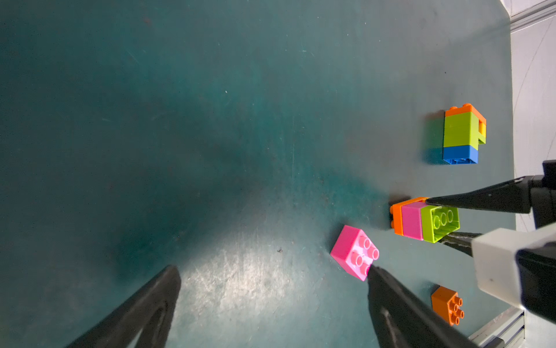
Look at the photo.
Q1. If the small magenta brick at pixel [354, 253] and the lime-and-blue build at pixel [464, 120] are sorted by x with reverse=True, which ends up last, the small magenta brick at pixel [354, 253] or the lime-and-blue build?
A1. the small magenta brick

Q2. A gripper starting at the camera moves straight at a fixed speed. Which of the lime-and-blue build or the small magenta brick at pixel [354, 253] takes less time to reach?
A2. the small magenta brick

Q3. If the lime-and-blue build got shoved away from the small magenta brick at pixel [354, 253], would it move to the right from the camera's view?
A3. yes

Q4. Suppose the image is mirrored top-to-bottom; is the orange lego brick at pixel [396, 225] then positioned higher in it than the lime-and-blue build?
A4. yes

